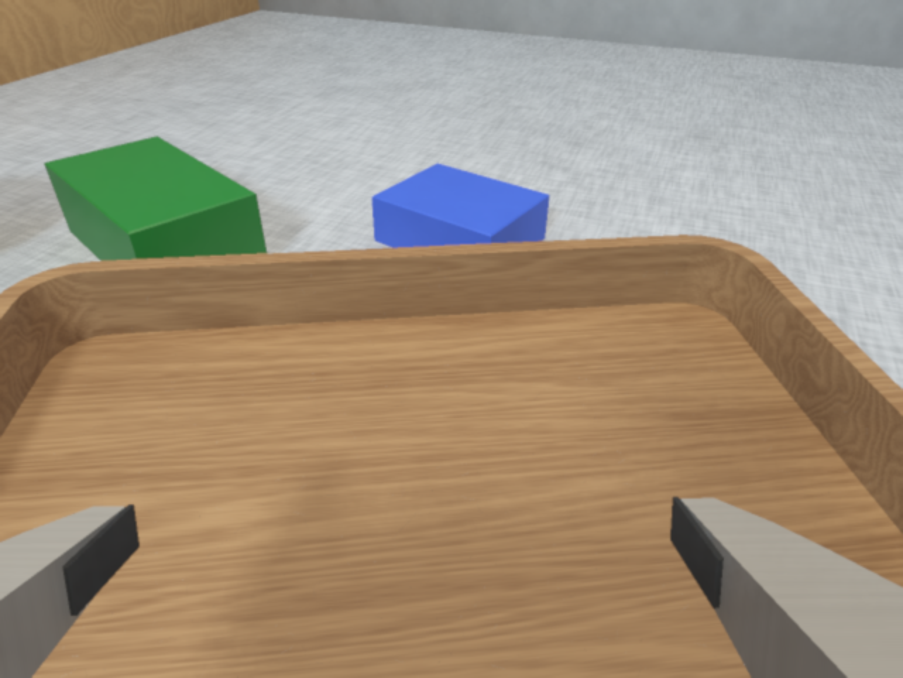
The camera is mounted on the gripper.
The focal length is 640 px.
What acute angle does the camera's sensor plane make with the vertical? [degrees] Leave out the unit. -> 37
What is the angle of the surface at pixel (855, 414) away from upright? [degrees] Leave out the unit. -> 0
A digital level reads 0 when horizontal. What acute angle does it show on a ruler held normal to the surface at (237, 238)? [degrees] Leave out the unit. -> 0
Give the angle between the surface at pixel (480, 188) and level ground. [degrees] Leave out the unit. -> 0
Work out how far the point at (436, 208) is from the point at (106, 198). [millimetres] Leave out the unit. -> 166
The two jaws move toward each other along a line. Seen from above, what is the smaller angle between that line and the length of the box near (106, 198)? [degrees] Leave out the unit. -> 46
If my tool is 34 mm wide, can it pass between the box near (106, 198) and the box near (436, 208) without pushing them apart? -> yes
